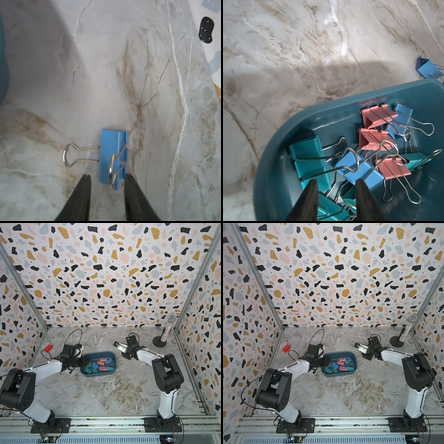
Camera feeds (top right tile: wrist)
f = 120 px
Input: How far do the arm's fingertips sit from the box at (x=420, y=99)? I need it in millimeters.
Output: 169
